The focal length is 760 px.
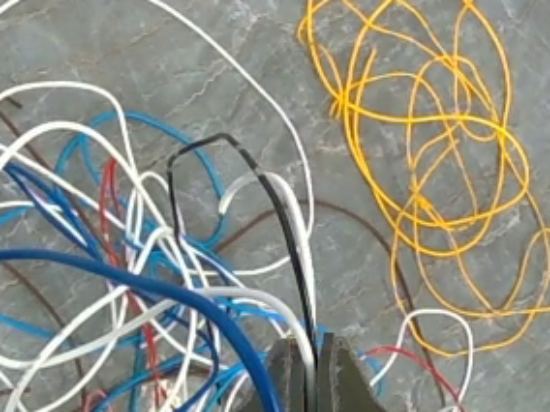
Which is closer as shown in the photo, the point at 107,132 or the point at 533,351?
the point at 107,132

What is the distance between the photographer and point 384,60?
1.350 ft

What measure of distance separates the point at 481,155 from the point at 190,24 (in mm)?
174

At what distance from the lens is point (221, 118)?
0.366 meters

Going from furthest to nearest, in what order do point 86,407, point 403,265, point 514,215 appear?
point 514,215, point 403,265, point 86,407

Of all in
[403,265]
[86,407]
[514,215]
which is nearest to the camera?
[86,407]

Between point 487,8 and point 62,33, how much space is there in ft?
0.806

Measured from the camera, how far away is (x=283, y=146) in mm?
376

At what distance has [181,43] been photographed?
0.367m

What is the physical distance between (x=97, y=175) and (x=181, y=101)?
0.054m

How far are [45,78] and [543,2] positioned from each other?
0.305 meters

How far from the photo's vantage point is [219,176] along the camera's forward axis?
359 millimetres

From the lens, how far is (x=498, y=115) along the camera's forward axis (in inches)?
17.14

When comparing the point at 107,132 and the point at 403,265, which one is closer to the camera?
the point at 107,132

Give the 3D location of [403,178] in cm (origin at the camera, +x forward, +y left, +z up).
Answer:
(39.9, -6.8, 1.4)

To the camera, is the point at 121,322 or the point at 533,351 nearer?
the point at 121,322

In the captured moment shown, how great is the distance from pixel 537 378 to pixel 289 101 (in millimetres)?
202

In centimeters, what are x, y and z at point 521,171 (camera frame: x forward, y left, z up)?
(43.3, -14.3, 2.0)

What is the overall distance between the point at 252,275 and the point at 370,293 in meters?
0.064

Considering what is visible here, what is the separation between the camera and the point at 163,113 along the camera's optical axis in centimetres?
35.5

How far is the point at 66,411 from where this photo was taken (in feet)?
1.010

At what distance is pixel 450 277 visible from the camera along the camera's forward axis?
0.397 metres

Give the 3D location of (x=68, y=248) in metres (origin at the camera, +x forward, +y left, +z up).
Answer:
(0.325, 0.086, -0.018)
